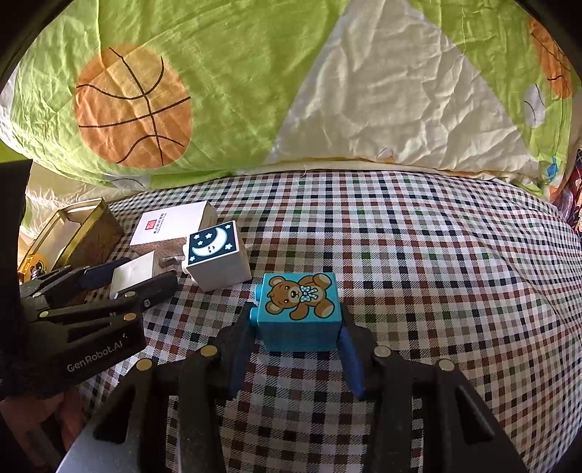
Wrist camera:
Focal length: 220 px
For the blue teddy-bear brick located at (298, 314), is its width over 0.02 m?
Yes.

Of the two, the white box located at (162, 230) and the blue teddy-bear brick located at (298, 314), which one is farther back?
white box

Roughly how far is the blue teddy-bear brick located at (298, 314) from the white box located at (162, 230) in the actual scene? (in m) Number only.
0.136

